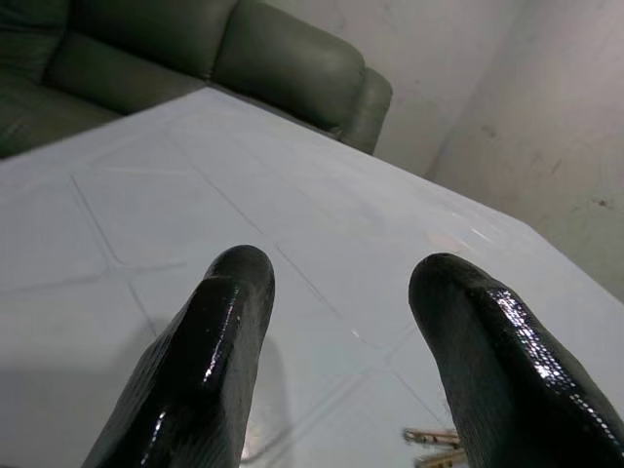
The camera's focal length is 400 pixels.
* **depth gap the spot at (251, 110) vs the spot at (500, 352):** 66.5cm.
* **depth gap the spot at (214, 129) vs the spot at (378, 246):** 12.1cm.
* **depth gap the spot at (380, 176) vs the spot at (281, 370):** 52.7cm.
